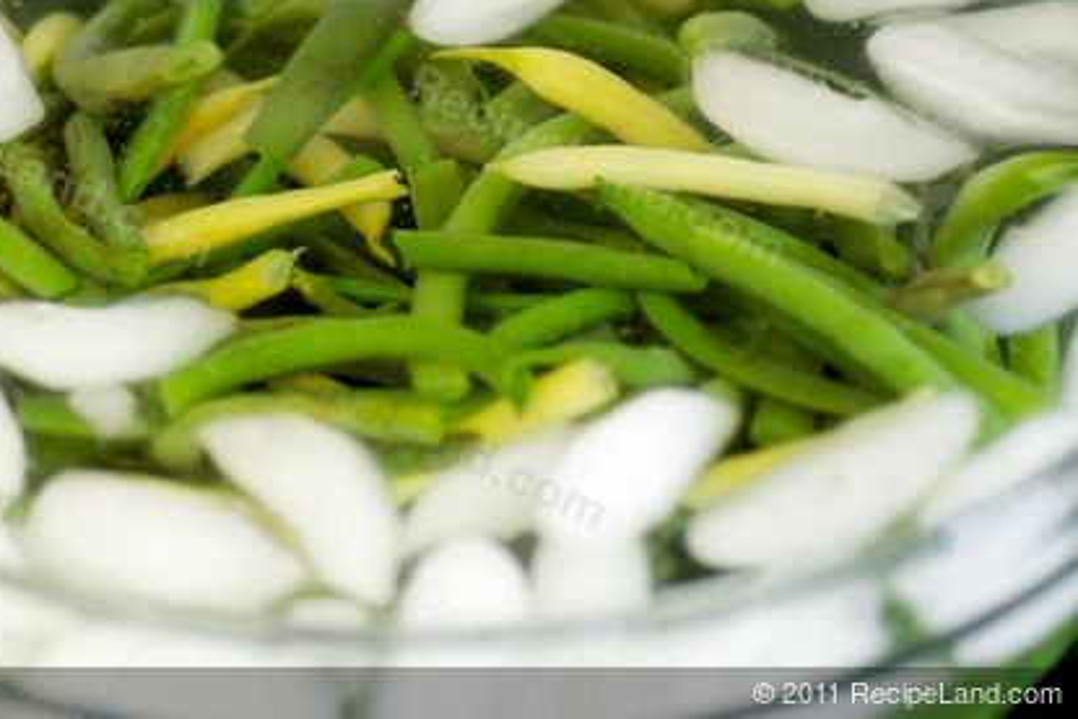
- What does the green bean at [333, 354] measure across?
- 0.8 centimetres
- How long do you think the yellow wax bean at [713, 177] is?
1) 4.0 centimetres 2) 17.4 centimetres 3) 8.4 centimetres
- 3) 8.4 centimetres
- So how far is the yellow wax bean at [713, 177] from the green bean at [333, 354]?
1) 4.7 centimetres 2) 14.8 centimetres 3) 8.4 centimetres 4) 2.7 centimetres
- 3) 8.4 centimetres
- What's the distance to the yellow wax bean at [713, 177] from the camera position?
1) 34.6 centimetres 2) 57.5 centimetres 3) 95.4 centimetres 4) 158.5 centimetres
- 2) 57.5 centimetres
